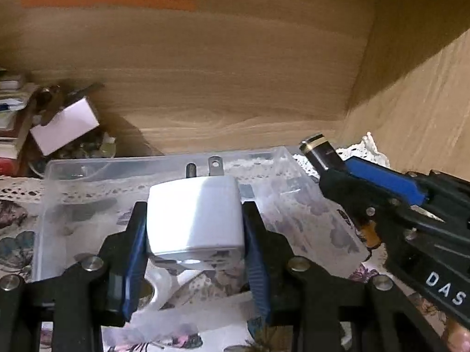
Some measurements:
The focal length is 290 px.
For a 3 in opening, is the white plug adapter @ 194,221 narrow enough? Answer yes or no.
Yes.

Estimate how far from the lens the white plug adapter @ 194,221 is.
10 cm.

